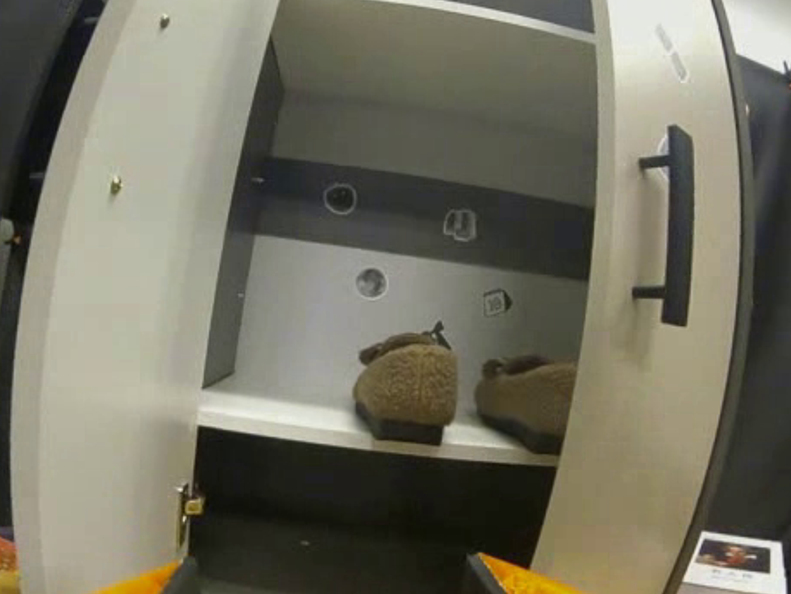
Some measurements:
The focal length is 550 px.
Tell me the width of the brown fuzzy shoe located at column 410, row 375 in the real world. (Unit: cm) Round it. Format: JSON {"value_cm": 8}
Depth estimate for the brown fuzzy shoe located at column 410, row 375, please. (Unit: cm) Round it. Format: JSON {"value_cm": 40}
